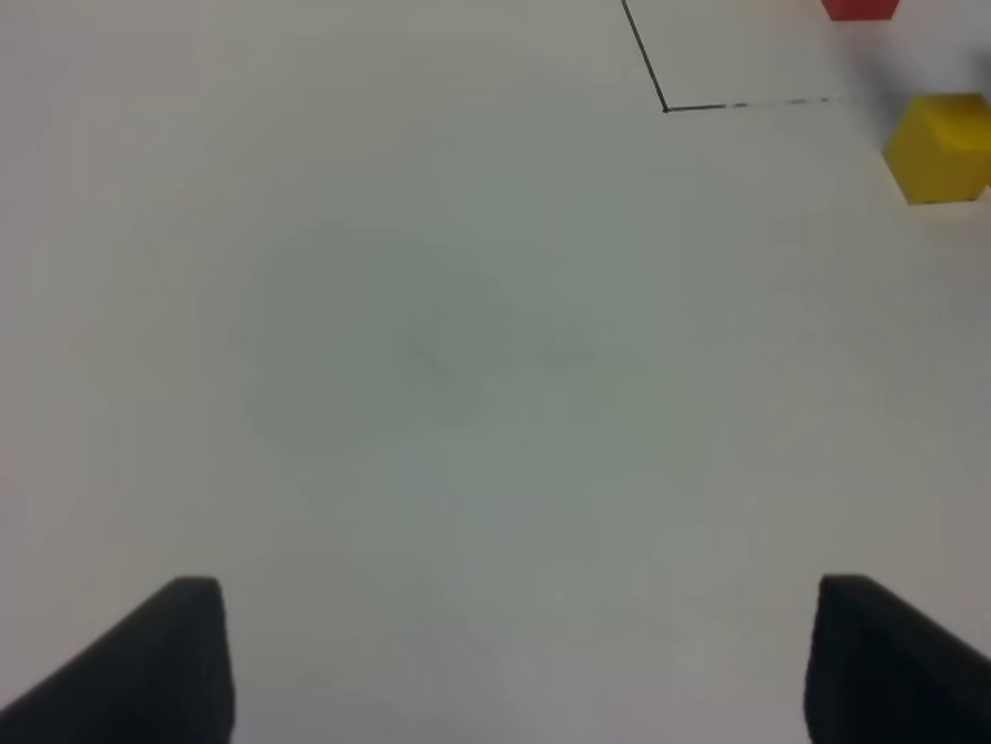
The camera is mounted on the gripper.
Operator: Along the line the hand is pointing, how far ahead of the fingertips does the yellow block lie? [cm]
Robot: 36.9 cm or so.
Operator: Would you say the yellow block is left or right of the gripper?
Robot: Right, I think.
